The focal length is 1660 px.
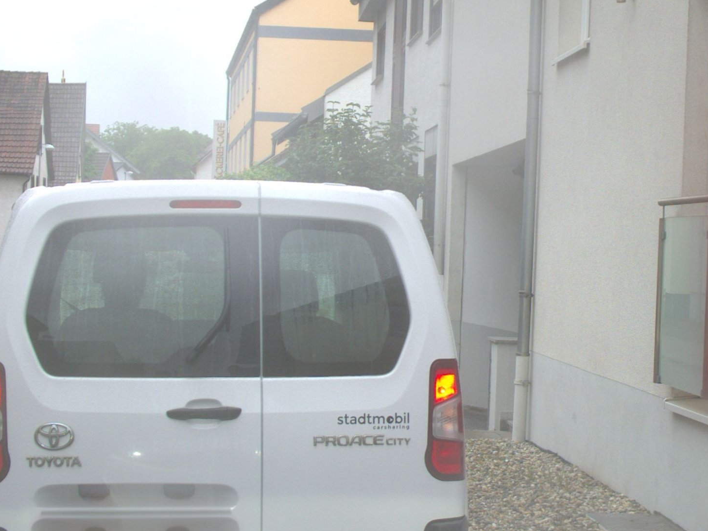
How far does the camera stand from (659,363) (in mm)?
10061

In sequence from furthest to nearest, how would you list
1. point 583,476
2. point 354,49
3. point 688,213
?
point 354,49, point 583,476, point 688,213

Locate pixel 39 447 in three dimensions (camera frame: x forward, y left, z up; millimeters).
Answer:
(5450, 1026, -592)

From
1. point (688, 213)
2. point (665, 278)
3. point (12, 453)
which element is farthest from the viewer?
point (665, 278)

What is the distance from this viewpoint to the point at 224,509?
17.9ft

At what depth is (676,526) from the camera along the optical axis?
944cm

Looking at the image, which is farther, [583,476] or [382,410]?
[583,476]

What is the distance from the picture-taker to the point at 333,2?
178 feet

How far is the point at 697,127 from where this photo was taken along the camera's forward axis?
9.40m

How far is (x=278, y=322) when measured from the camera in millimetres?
5573

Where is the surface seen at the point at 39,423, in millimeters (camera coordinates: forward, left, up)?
(5450, 1026, -512)

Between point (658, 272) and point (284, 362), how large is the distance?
16.8 feet

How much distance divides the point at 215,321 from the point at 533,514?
495 cm

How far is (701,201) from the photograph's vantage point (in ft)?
30.7

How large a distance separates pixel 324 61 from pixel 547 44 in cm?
4089

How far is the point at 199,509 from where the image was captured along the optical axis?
5447 millimetres

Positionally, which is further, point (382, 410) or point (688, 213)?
point (688, 213)

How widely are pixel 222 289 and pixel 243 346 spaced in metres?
0.21

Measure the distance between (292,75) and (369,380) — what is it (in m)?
49.1

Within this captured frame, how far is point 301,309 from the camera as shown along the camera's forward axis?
5.56m

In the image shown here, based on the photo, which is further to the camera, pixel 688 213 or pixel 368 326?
pixel 688 213

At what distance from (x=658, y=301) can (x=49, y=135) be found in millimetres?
70025

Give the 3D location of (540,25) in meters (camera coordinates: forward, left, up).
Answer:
(14.74, -1.65, 2.11)
